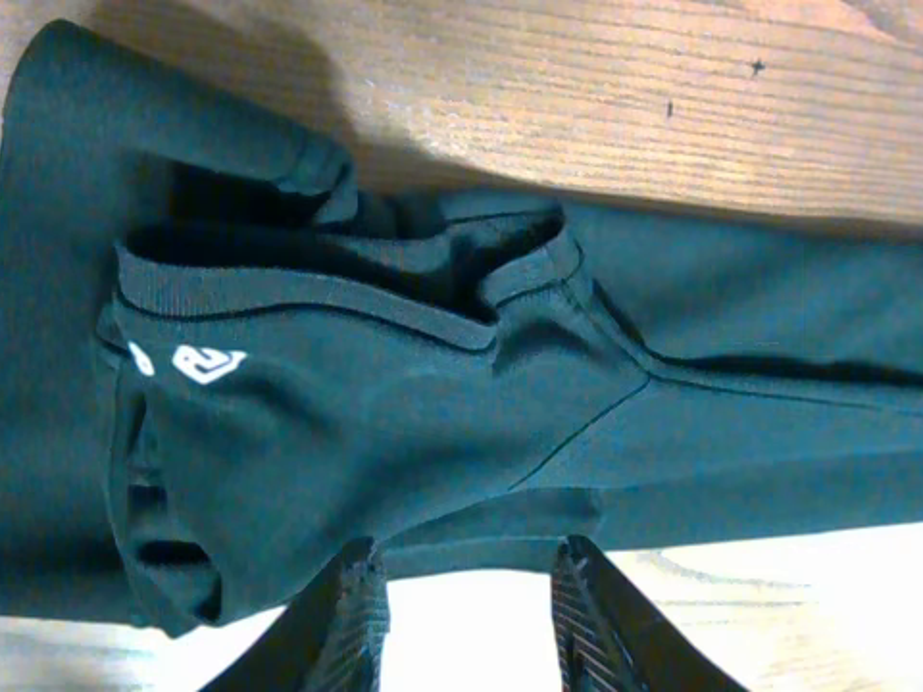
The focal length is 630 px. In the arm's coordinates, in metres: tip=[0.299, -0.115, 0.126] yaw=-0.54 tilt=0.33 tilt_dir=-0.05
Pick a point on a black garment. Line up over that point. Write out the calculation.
Black garment: at (518, 371)
Going straight down, the gripper lands at: (357, 329)
Gap right in the picture: about 0.054 m
Gap up in the picture: about -0.013 m
Picture right, in the arm's axes = (cos(yaw), sin(yaw)) = (cos(-0.54), sin(-0.54)) = (0.858, -0.514)
Picture up, in the arm's axes = (-sin(yaw), cos(yaw)) = (0.514, 0.858)
Move = gap right * picture right + gap up * picture up = 0.054 * (0.858, -0.514) + (-0.013) * (0.514, 0.858) = (0.040, -0.039) m
Target = tip + move = (0.299, -0.115) + (0.040, -0.039) = (0.339, -0.154) m
Length of the move = sqrt(0.040^2 + (-0.039)^2) = 0.056 m
Lined up already (within 0.02 m)? 0.056 >= 0.02, so no
